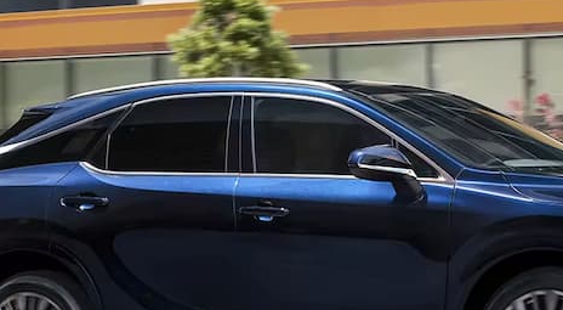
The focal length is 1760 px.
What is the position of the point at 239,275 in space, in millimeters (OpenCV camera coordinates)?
(-215, 616, 9032)

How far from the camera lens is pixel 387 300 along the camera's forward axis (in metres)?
8.65

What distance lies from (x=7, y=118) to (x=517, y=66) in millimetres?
9384

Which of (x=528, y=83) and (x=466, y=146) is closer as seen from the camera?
(x=466, y=146)

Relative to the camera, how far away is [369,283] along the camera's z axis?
869 centimetres

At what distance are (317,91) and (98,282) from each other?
1.56m

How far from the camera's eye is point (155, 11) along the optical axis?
3012cm

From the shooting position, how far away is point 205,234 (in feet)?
29.9

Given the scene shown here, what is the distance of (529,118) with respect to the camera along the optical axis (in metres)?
26.8

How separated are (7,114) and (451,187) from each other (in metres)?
23.5

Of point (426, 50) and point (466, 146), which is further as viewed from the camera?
point (426, 50)

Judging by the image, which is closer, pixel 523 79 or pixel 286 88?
pixel 286 88

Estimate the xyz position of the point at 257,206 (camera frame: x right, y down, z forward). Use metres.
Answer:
(-0.12, 0.26, 8.98)

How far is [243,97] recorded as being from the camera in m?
9.33

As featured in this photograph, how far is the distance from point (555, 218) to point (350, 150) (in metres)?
1.23

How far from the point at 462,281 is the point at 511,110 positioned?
19.1 meters

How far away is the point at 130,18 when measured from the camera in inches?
1196

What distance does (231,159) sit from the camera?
922 cm

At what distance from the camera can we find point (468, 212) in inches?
333

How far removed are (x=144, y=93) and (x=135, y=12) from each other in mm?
20794

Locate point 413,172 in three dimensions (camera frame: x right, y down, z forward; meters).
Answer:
(0.65, 0.08, 8.61)
